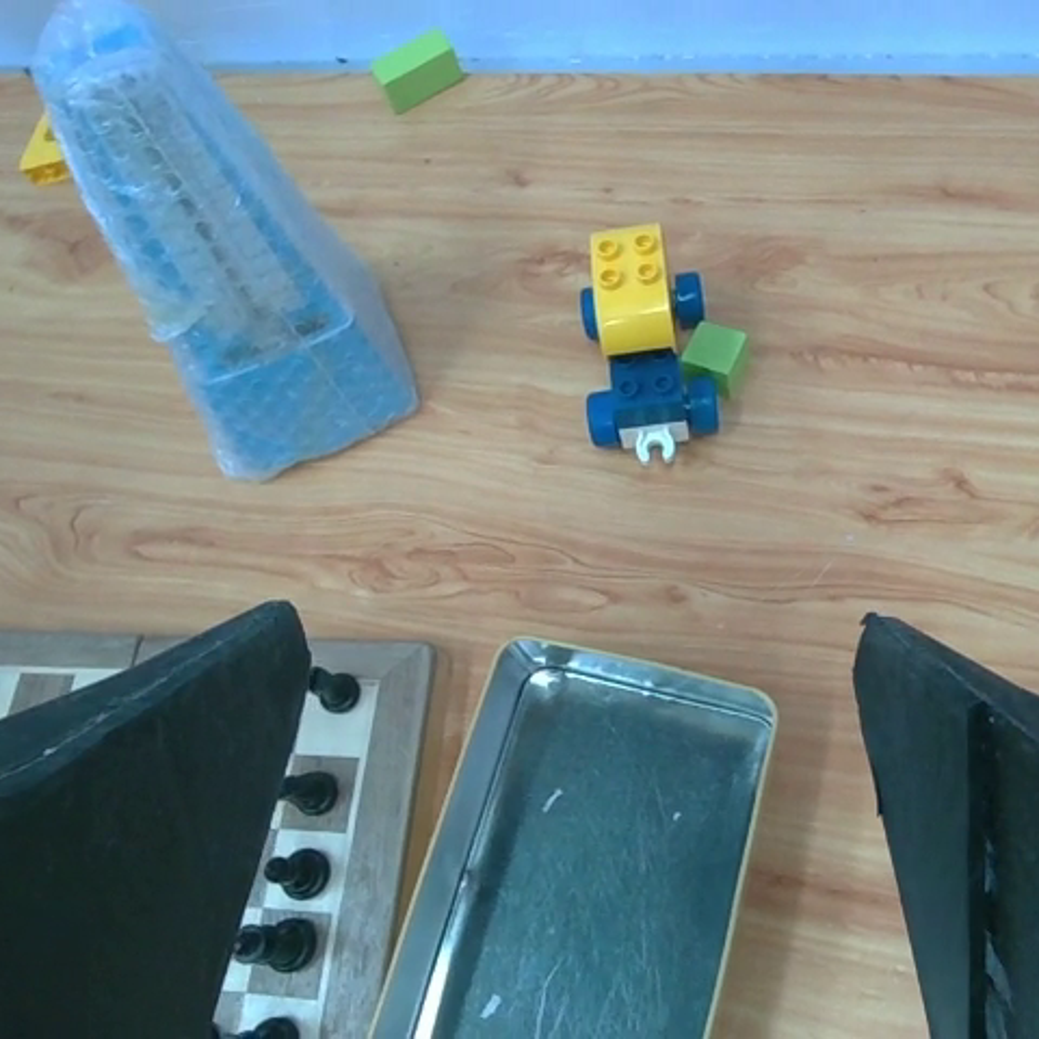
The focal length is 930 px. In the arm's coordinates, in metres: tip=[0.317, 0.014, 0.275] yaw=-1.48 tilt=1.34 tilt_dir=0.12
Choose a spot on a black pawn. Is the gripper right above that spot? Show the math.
Black pawn: pixel (301, 871)
Where the gripper would land: (692, 839)
Error right in the image ≈ -0.153 m
Error up in the image ≈ -0.012 m
Image right, in the arm's axes = (cos(yaw), sin(yaw)) = (cos(-1.48), sin(-1.48)) = (0.091, -0.996)
Image up, in the arm's axes = (-sin(yaw), cos(yaw)) = (0.996, 0.091)
Move = error right × image right + error up × image up = -0.153 × (0.091, -0.996) + (-0.012) × (0.996, 0.091) = (-0.026, 0.151) m
Goal = tip + move = (0.317, 0.014) + (-0.026, 0.151) = (0.291, 0.165) m
Length of the move = √((-0.026)² + 0.151²) = 0.153 m
Lined up (within 0.02 m)? 0.153 ≥ 0.02, so no
